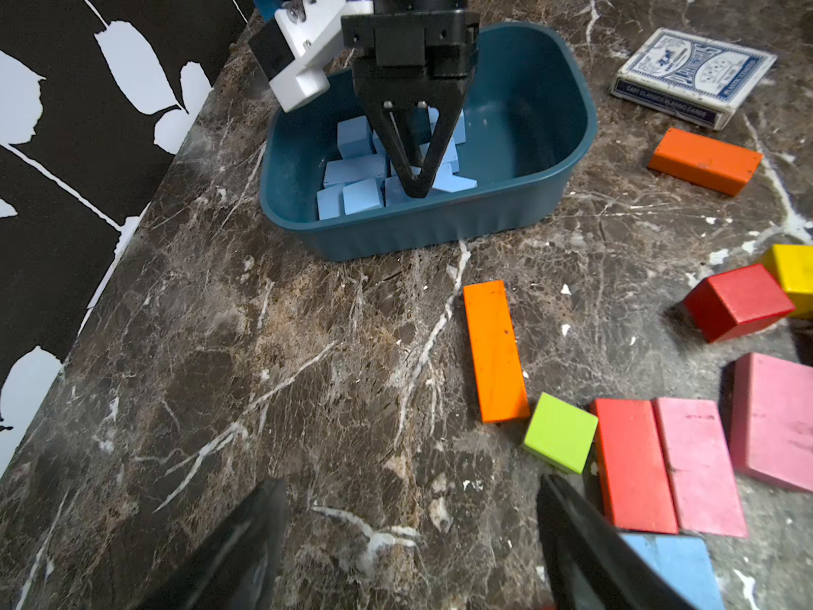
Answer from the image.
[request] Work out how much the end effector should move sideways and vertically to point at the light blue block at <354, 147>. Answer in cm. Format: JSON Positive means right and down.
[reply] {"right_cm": -4.8, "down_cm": -5.9}
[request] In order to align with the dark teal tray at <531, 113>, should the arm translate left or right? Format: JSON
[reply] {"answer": "right"}
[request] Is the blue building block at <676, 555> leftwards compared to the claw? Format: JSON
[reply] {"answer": false}
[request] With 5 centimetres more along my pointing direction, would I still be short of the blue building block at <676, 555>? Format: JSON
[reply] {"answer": false}
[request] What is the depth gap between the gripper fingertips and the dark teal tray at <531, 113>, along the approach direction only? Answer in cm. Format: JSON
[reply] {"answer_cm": 28.5}
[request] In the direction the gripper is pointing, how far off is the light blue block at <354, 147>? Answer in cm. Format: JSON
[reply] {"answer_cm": 28.5}
